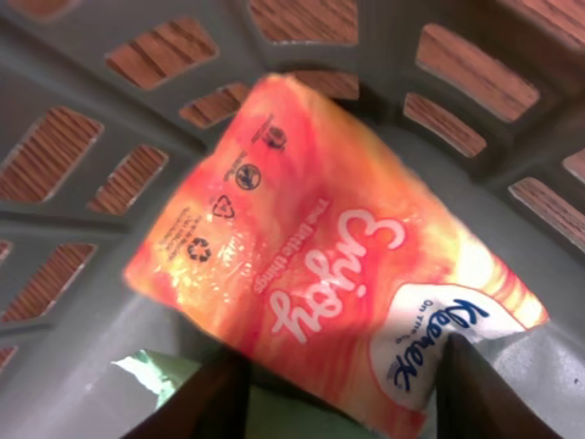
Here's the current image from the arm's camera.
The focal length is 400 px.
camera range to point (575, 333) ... 92 mm
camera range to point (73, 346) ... 123 mm
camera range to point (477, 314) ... 86 mm
